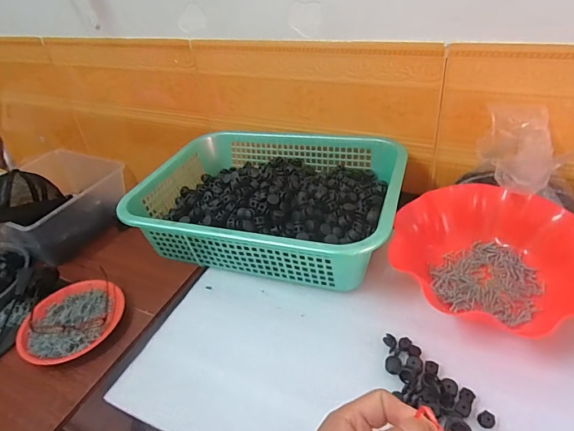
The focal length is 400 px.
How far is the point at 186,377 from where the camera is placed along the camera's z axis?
45.1 centimetres

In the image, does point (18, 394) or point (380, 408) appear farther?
point (18, 394)

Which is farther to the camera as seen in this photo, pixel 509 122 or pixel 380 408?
pixel 509 122

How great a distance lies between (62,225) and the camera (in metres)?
0.944

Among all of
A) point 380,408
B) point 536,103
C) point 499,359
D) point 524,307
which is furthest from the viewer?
point 536,103

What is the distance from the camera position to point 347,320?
0.486 metres

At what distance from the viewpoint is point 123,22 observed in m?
0.824

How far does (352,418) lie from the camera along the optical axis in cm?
29.2

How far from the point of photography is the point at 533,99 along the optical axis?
0.533m

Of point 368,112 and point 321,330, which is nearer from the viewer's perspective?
point 321,330

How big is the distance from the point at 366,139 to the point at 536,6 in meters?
0.285

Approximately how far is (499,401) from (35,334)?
770 millimetres

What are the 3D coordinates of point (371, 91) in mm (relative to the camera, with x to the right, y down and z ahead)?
(133, -196, 617)

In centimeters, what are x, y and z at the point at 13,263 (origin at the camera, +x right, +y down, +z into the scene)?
(-63.3, 10.9, 90.9)

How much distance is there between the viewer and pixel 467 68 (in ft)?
1.782

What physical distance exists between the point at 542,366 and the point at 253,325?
1.029 ft

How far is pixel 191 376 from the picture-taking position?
450mm

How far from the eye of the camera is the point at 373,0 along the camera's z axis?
57.8cm

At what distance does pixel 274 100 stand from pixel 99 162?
0.808 metres

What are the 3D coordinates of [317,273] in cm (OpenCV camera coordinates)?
(3.7, 7.1, 49.7)

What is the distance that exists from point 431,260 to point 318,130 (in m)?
0.305

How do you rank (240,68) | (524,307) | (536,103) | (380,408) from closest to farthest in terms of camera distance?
(380,408) → (524,307) → (536,103) → (240,68)

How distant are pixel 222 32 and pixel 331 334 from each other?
54.6 cm
